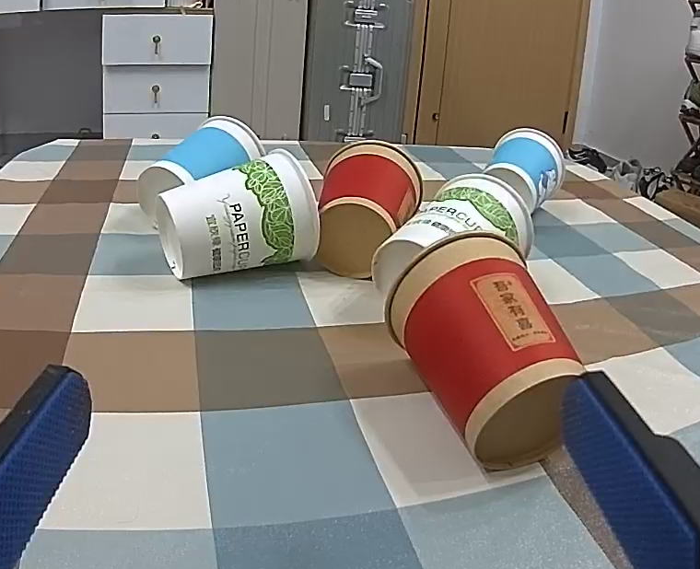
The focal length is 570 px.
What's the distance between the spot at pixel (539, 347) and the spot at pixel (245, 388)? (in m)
0.14 m
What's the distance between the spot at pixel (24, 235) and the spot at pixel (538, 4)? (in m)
2.80 m
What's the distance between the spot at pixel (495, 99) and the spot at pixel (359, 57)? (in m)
1.14 m
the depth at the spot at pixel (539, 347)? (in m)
0.22 m
